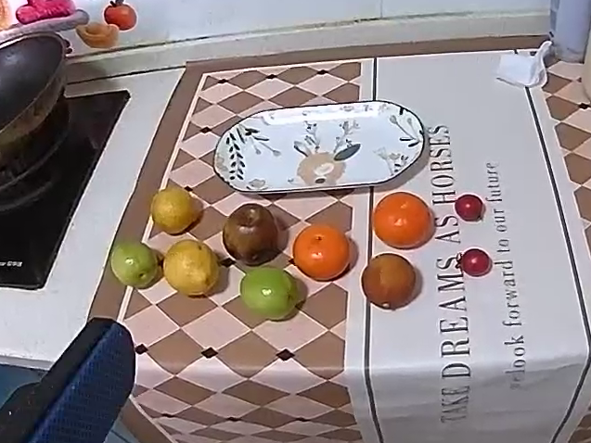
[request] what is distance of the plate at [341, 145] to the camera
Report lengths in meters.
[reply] 0.764 m
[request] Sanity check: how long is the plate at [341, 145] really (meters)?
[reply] 0.280 m
